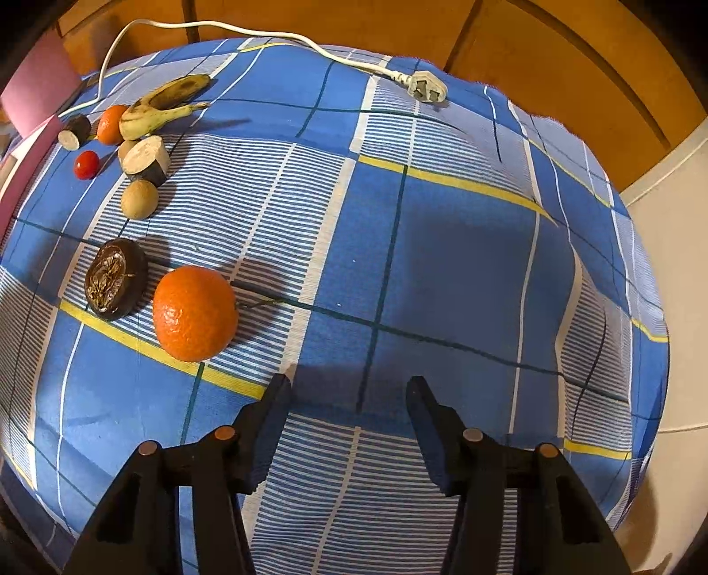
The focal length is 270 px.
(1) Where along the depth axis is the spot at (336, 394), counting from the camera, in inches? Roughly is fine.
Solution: 5 inches from the camera.
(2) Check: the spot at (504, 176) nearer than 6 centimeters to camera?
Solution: no
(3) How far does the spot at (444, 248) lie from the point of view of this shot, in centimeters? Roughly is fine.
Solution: About 15 centimeters.
